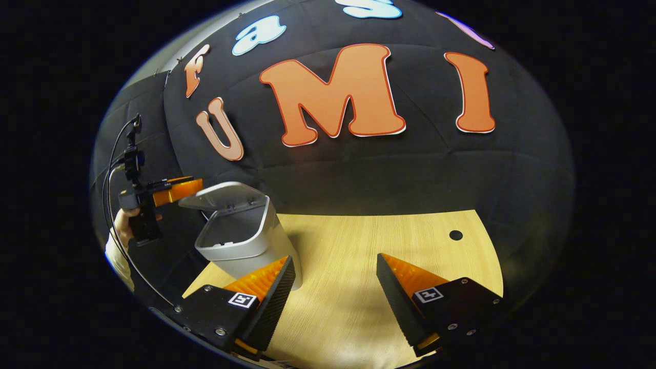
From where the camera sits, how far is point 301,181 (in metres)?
0.667

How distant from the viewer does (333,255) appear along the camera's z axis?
588 mm

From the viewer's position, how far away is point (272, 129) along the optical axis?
52.0 cm

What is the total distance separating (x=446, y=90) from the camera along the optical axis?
0.297 metres

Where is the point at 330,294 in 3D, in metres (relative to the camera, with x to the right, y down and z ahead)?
(0.003, 0.387, 0.438)

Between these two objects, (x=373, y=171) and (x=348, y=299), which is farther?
(x=373, y=171)

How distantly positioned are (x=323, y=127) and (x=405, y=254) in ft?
1.920

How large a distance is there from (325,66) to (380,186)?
0.513 metres

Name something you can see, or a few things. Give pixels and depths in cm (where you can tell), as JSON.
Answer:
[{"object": "grey desktop bin", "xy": [246, 251], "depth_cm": 32.9}, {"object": "wooden table", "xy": [384, 241], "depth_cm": 61.1}, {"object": "cable", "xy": [110, 169]}]

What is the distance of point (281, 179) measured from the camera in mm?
677

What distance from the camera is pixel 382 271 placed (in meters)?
0.128

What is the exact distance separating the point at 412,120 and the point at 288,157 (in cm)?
45.1

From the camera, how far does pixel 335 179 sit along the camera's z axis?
2.063 ft

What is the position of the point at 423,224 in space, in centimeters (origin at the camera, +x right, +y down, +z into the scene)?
(42.2, 17.6, 63.8)

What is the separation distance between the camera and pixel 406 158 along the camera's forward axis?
0.502 m

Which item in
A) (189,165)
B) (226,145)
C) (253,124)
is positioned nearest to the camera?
(253,124)

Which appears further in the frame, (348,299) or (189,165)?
(189,165)

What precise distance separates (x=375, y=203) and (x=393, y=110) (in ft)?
1.404
